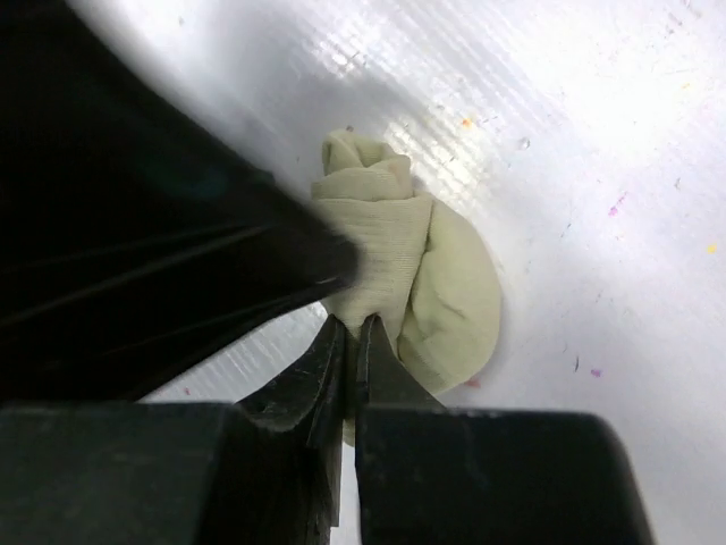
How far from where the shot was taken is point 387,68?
16.3cm

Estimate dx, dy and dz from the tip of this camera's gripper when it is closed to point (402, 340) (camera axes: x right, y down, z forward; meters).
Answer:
(0.016, 0.005, 0.004)

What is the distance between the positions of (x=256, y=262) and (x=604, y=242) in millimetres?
113

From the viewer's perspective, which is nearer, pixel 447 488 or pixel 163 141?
pixel 447 488

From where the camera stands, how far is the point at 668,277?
142mm

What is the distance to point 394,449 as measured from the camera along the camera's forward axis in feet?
0.104

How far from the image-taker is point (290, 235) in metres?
0.105

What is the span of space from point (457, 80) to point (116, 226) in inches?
4.88

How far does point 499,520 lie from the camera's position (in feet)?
0.095

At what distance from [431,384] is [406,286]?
0.036 meters

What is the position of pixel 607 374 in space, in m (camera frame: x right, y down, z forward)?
(0.078, 0.035, 0.148)

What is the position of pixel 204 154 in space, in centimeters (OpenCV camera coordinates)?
(-3.2, -2.2, 8.5)

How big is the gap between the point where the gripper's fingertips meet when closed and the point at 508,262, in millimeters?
57

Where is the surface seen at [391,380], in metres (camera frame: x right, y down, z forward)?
(0.004, 0.022, 0.089)

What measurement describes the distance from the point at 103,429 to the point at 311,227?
0.079 meters

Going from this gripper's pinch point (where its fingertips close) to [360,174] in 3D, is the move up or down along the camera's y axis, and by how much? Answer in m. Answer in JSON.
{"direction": "up", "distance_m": 0.047}

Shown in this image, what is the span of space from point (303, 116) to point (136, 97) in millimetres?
104

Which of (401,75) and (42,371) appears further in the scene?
(401,75)

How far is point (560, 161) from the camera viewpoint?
0.149 meters

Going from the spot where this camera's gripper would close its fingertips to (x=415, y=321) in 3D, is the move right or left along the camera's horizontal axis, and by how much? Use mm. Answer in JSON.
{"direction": "right", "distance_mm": 20}

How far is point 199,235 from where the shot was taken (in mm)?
91

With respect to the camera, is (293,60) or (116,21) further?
(116,21)

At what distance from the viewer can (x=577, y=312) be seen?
15.0 cm

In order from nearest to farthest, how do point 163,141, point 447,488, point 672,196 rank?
point 447,488
point 163,141
point 672,196

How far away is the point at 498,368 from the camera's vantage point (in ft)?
0.513

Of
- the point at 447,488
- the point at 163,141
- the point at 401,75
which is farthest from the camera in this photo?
the point at 401,75

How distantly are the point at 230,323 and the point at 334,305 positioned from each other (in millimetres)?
42
